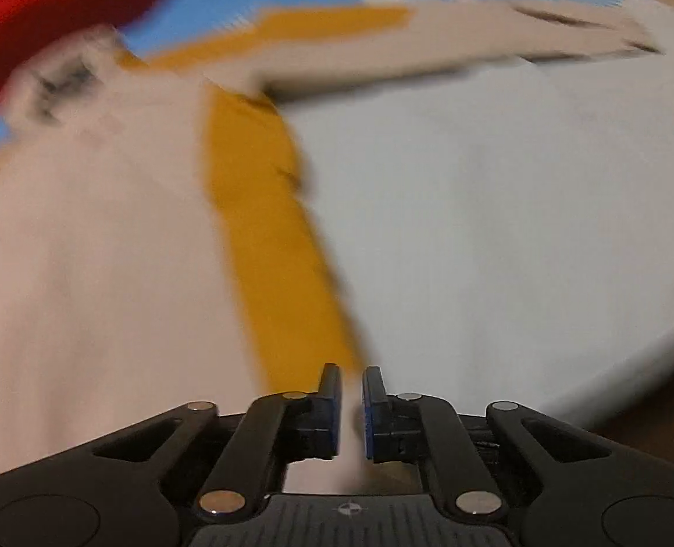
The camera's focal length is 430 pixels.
point (109, 25) distance from point (560, 272) (cm) = 100
point (562, 496) distance from point (348, 237) (cm) = 27
point (74, 46) distance from point (186, 286) (cm) = 73
point (562, 496) observed depth (cm) = 5
range to point (560, 272) (cm) = 26
